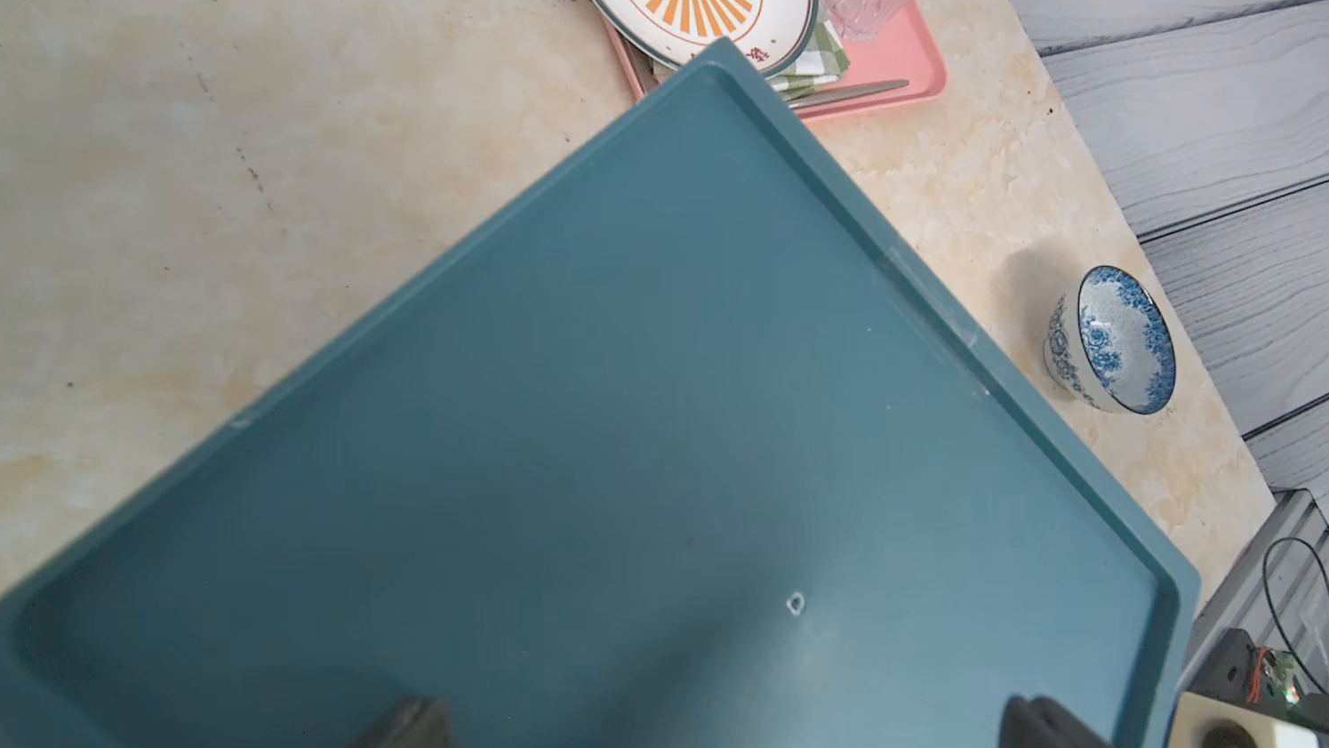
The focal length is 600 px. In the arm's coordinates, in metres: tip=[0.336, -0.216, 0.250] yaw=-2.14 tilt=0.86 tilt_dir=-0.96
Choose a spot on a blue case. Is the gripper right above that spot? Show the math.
Blue case: at (677, 409)
Where the gripper would land: (649, 685)
Gap right in the picture ~ 0.004 m
Gap up in the picture ~ 0.053 m
Picture right, in the arm's axes = (cos(yaw), sin(yaw)) = (cos(-2.14), sin(-2.14)) = (-0.539, -0.842)
Picture up, in the arm's axes = (-sin(yaw), cos(yaw)) = (0.842, -0.539)
Move = gap right * picture right + gap up * picture up = 0.004 * (-0.539, -0.842) + 0.053 * (0.842, -0.539) = (0.042, -0.032) m
New position = tip + move = (0.336, -0.216) + (0.042, -0.032) = (0.378, -0.248) m
Length of the move = sqrt(0.042**2 + (-0.032)**2) = 0.053 m
Lined up (within 0.02 m)? 0.053 >= 0.02, so no
